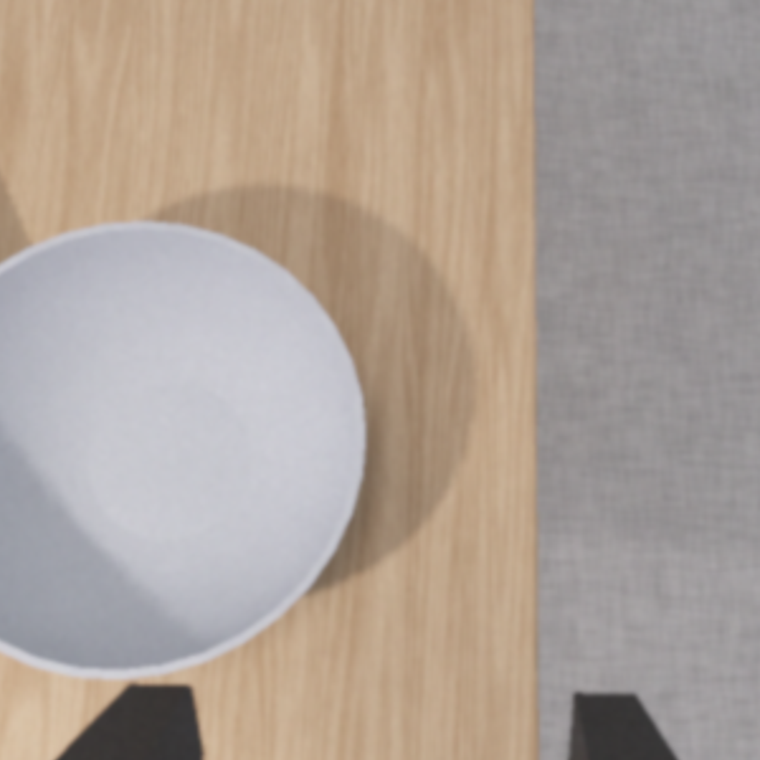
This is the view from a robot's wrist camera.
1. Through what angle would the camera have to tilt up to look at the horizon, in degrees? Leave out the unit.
75
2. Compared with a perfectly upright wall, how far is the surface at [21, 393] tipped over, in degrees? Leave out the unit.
45
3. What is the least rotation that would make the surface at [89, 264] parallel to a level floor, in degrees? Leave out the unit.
69
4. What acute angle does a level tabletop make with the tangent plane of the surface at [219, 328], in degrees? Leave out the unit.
42
